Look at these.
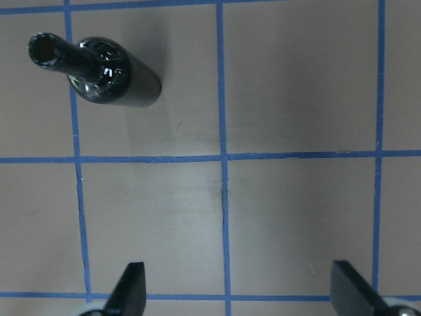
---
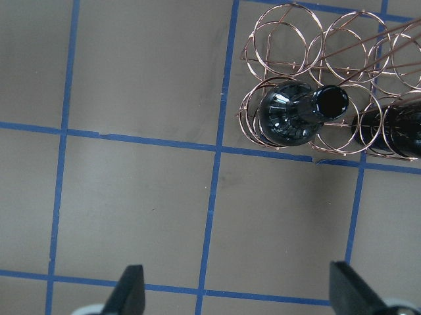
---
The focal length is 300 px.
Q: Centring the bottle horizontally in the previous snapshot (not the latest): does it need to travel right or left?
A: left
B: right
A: B: right
